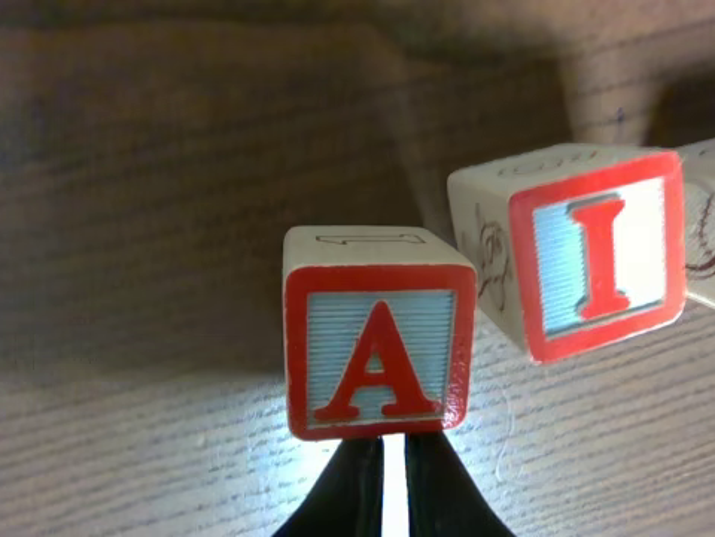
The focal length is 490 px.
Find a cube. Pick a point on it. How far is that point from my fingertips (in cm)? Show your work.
Where the fingertips would meet: pixel (385, 440), depth: about 9.5 cm
Cube: pixel (379, 293), depth: about 7.2 cm
Forward = object depth - fingertip depth = 7.2 - 9.5 = -2.3 cm
Right of the fingertips: about -0.1 cm
Down from the fingertips: about -3.0 cm
Total distance = sqrt(forward^2 + right^2 + down^2) = sqrt((-2.3)^2 + (-0.1)^2 + (-3.0)^2) = 3.8 cm
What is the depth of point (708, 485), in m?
0.142
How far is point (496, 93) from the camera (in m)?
0.098
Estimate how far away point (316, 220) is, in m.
0.097
